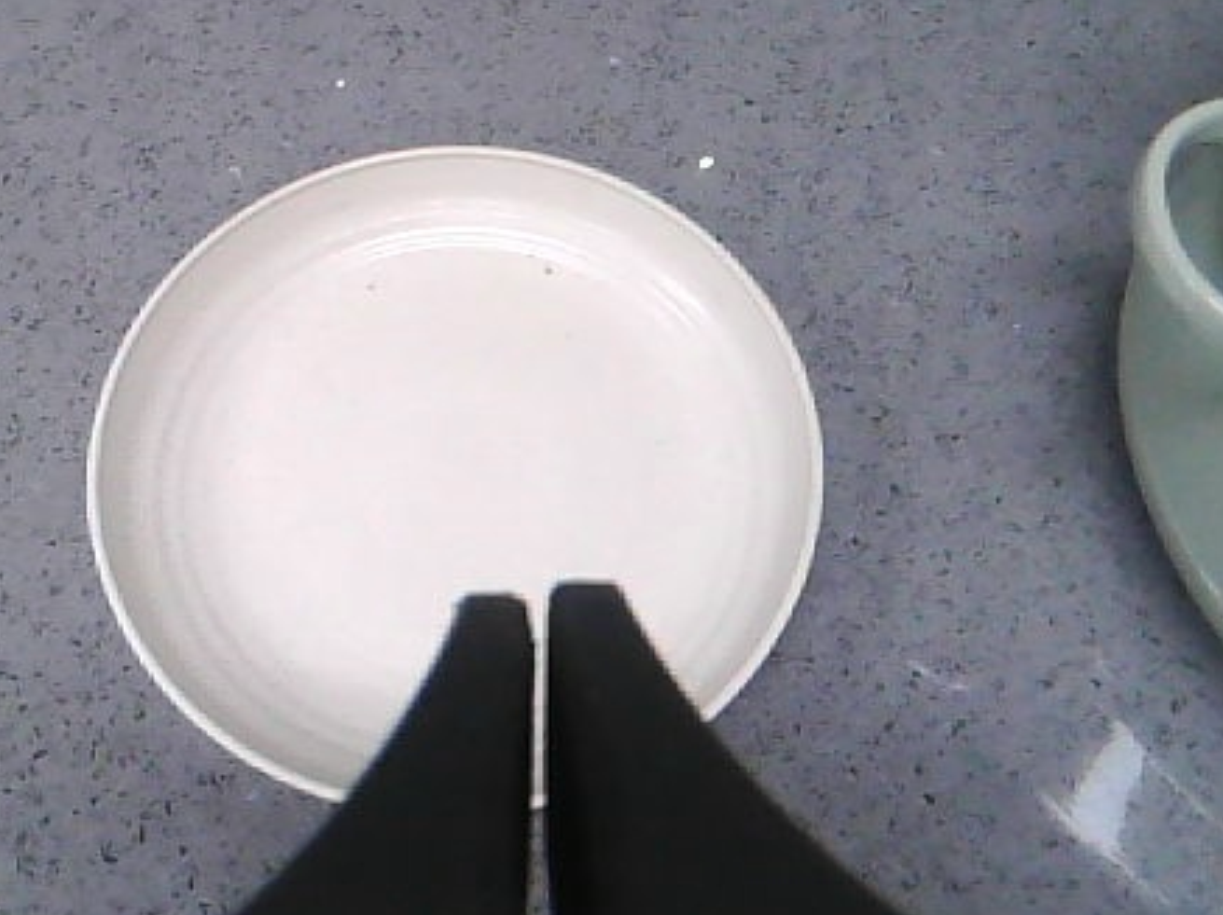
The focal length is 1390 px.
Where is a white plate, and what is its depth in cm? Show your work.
Location: (443, 376)
Opposite edges: (94, 533), (805, 379)
Size in pixels = sqrt((805 - 94)^2 + (533 - 379)^2) = 727 px
Actual size ≈ 19.2 cm
Depth = focal length * actual size / size in pixels = 1390 * 19.2 / 727 = 36.7 cm
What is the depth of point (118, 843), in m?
0.344
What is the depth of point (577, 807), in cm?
9.0
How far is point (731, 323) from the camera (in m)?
0.400
